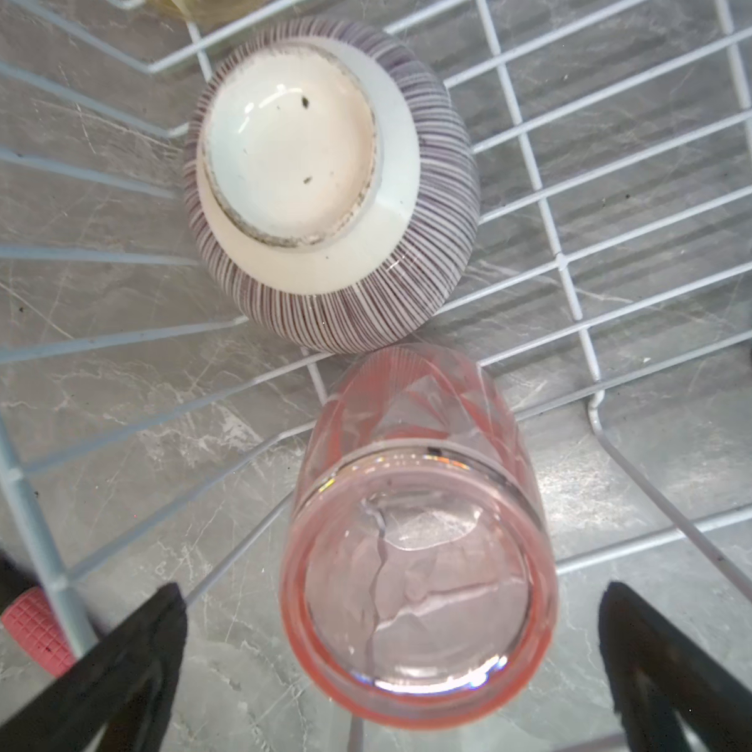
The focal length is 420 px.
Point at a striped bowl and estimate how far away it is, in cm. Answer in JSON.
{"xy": [331, 183], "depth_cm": 11.8}
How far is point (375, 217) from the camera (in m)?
0.126
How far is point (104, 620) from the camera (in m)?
0.231
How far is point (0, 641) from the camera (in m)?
0.238
